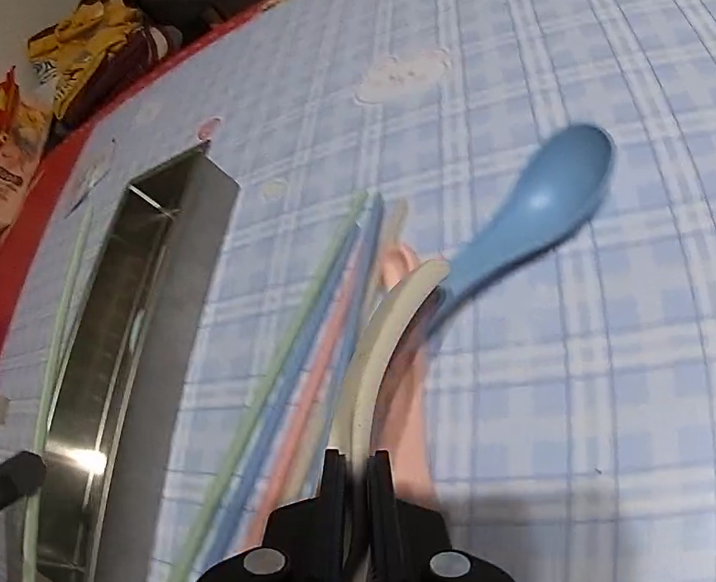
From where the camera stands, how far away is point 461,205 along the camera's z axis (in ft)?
0.754

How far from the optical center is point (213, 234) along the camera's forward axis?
309mm

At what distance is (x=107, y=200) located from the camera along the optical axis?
474 mm

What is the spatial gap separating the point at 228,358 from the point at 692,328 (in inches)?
8.65

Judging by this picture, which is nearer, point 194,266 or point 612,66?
point 612,66

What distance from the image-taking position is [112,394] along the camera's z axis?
1.026 ft

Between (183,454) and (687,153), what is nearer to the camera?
(687,153)

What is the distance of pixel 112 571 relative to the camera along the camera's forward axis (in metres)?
0.205

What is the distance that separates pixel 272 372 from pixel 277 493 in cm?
6.0

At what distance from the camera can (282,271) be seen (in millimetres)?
273

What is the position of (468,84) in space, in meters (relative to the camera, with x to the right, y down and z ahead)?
(0.062, -0.118, 0.268)

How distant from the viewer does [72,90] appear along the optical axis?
775mm

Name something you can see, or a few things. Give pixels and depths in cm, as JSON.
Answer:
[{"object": "cream spoon", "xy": [380, 328], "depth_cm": 14.7}, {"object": "blue spoon", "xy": [530, 214], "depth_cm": 19.3}]

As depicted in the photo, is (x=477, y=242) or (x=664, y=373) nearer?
(x=664, y=373)

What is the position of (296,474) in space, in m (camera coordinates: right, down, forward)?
(-0.026, 0.078, 0.206)

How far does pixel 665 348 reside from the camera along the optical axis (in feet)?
0.503

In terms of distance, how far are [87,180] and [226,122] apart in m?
0.255
